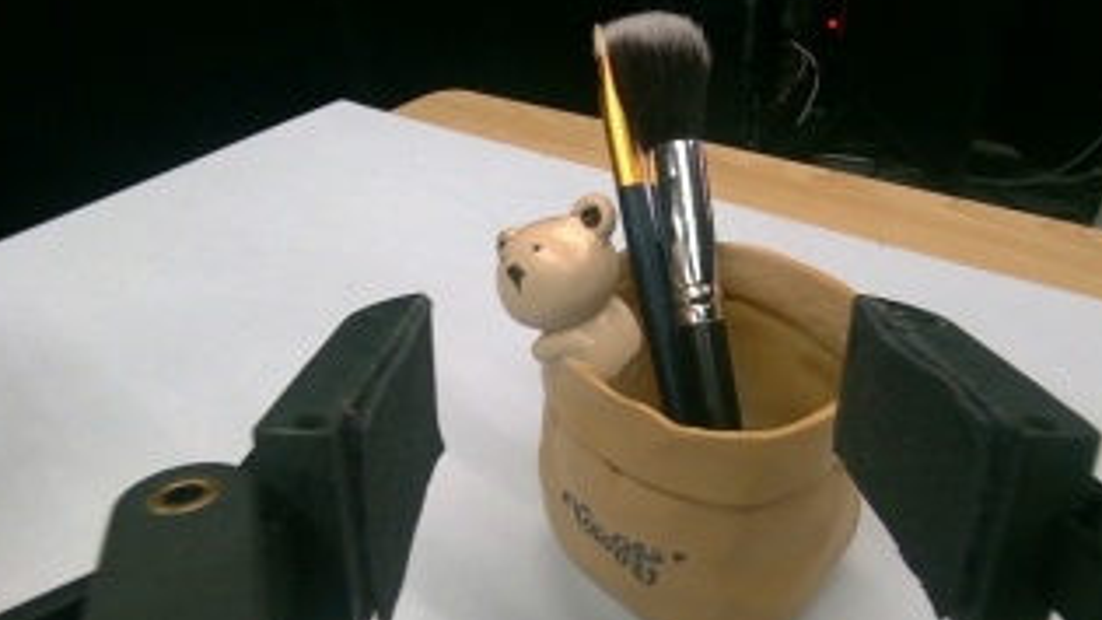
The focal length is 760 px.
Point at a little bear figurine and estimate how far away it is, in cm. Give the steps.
Position in the image: (557, 253)
Opposite edges: (549, 217), (578, 358)
Apparent size = sqrt((578 - 549)^2 + (358 - 217)^2) = 144 px
Actual size ≈ 3.0 cm
Distance from the camera = focal length * actual size / apparent size = 760 * 3.0 / 144 = 15.8 cm
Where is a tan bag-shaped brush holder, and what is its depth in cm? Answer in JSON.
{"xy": [701, 516], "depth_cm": 15.6}
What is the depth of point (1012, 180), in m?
1.732
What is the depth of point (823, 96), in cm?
182.6
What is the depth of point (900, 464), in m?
0.088
